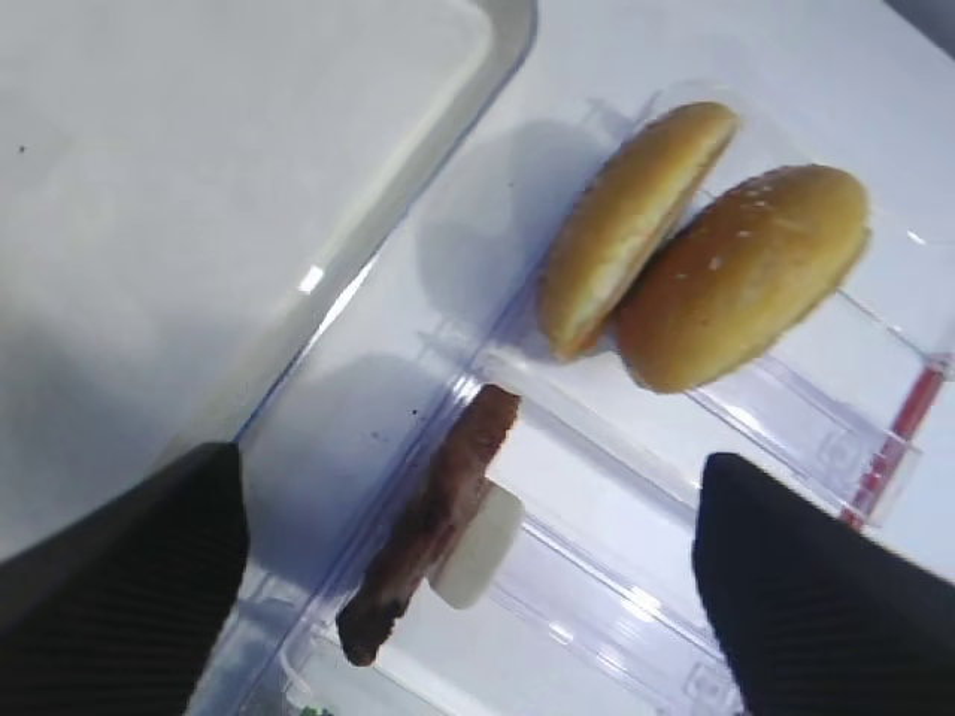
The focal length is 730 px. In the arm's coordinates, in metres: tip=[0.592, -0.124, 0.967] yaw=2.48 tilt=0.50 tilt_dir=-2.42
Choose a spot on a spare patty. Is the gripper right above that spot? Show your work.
Spare patty: pixel (434, 522)
Spot straight below the gripper: (450, 458)
Error right in the picture ≈ -0.004 m
Error up in the picture ≈ -0.017 m
Picture right, in the arm's axes = (cos(yaw), sin(yaw)) = (cos(2.48), sin(2.48)) = (-0.789, 0.614)
Picture up, in the arm's axes = (-sin(yaw), cos(yaw)) = (-0.614, -0.789)
Move = error right × picture right + error up × picture up = -0.004 × (-0.789, 0.614) + (-0.017) × (-0.614, -0.789) = (0.014, 0.011) m
Goal = tip + move = (0.592, -0.124) + (0.014, 0.011) = (0.606, -0.113) m
Length of the move = √(0.014² + 0.011²) = 0.018 m
Lined up (within 0.02 m)? 0.018 < 0.02, so yes
